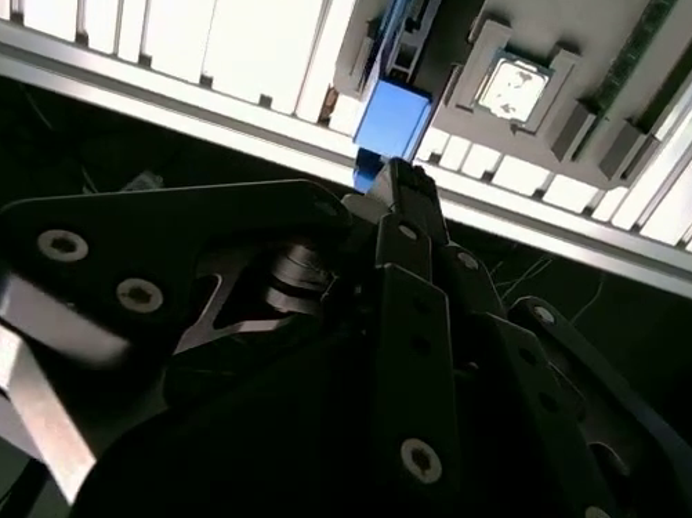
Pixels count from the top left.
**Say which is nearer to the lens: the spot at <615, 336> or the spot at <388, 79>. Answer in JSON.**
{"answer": "spot at <388, 79>"}

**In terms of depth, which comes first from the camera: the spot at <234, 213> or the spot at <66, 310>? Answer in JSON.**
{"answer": "spot at <66, 310>"}

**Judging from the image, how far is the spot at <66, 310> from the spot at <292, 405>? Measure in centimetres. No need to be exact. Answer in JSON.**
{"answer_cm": 3}

